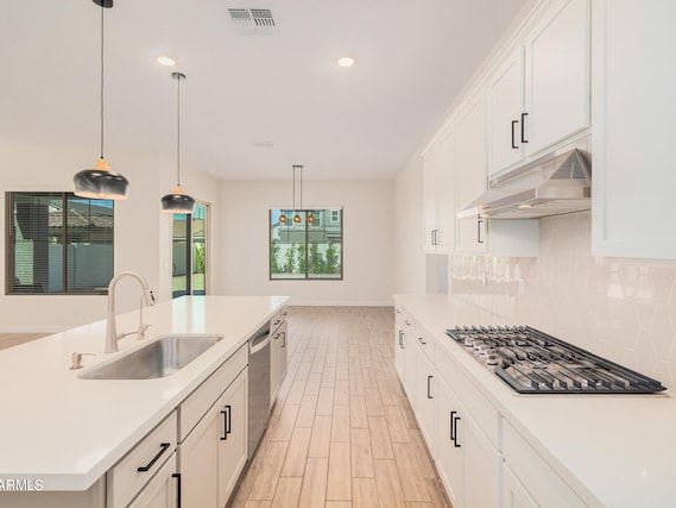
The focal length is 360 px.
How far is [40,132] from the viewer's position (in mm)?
5337

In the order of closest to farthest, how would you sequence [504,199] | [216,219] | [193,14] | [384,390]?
[504,199] → [193,14] → [384,390] → [216,219]

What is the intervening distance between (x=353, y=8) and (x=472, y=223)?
1689 millimetres

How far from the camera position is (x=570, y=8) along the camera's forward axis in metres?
1.37

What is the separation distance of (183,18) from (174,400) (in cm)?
265

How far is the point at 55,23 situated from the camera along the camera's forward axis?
8.87 ft

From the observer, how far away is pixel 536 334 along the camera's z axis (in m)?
2.05

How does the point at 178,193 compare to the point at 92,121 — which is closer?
the point at 178,193

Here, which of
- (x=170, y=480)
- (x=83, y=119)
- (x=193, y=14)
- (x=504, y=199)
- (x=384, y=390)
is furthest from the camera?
(x=83, y=119)

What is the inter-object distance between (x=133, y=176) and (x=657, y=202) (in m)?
6.77

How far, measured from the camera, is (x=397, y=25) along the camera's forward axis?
2.71 meters

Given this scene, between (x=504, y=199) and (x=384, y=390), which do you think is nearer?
(x=504, y=199)

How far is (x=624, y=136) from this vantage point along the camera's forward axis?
3.56ft

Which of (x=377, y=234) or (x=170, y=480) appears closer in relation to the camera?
(x=170, y=480)

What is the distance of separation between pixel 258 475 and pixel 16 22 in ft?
12.0

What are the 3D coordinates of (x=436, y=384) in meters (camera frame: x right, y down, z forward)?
(0.58, 0.77, 2.14)

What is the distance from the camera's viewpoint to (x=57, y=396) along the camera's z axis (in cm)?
124

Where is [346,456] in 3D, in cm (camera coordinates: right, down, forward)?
(6, 139, 251)

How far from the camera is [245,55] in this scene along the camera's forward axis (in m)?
3.13

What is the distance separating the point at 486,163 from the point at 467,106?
583mm

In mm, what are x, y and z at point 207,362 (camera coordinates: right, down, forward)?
(-576, 476, 1607)

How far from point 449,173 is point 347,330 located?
408 cm

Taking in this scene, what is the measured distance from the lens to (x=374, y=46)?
9.83 ft
